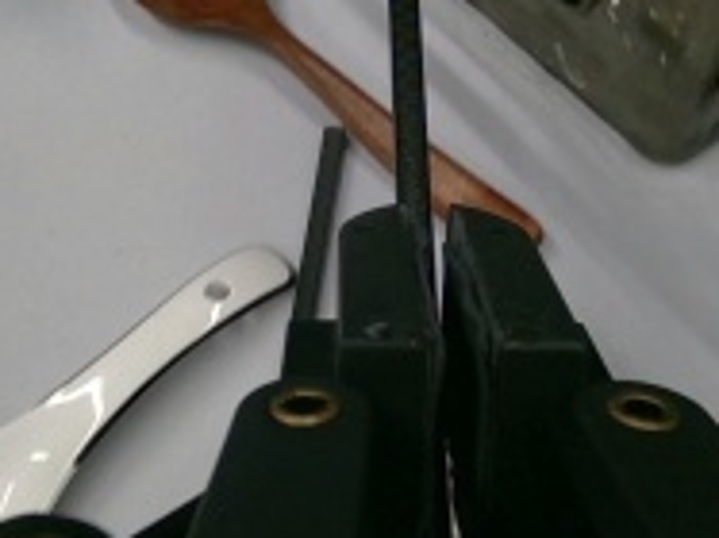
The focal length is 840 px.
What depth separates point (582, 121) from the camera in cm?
23.0

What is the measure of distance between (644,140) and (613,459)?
170 millimetres

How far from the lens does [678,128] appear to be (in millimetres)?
208

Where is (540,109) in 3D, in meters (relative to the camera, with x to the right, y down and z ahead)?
(0.051, -0.045, 0.233)

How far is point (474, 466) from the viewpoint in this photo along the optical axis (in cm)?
7.9

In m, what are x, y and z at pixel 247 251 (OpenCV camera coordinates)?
(-0.028, -0.005, 0.212)

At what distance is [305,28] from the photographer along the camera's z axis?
0.849 ft

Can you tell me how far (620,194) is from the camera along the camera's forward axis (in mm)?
217

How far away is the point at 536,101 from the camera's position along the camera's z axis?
0.23m

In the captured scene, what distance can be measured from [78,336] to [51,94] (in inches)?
3.46

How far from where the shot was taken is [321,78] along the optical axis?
236 millimetres

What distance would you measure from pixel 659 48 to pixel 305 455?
0.16 metres

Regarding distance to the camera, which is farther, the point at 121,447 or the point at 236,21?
the point at 236,21

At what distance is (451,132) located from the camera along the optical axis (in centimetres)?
23.2

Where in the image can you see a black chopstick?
(405,21)

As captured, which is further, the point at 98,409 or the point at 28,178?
the point at 28,178

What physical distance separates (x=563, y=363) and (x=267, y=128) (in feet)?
0.58

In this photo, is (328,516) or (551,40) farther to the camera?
(551,40)
